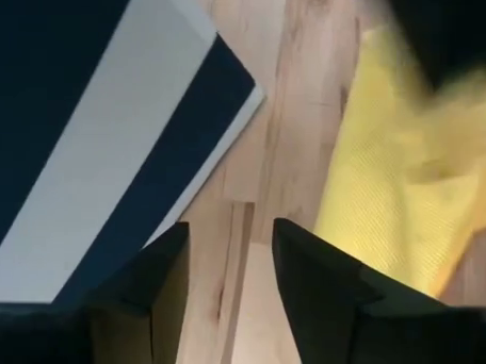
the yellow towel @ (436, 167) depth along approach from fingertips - 10.1 centimeters
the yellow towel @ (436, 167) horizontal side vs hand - Right
